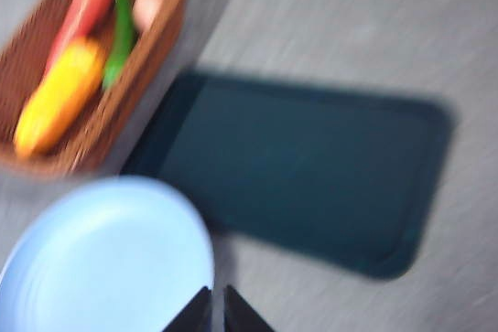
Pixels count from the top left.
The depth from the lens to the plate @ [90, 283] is 36.2 cm.
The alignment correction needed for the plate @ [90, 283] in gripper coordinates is 11.0 cm left and 12.8 cm down.
